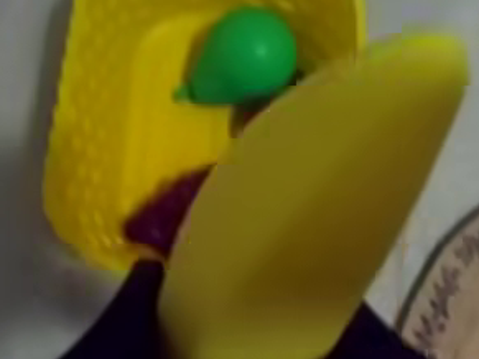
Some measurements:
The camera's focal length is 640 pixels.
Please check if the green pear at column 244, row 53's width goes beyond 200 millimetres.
No

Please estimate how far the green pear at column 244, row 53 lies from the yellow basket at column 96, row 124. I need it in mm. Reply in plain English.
The direct distance between the green pear at column 244, row 53 and the yellow basket at column 96, row 124 works out to 119 millimetres.

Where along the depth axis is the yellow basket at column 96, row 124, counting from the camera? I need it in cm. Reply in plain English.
The yellow basket at column 96, row 124 has a depth from the camera of 45.9 centimetres.

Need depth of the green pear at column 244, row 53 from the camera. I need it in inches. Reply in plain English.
From the viewpoint of this photo, the green pear at column 244, row 53 is 18.2 inches away.

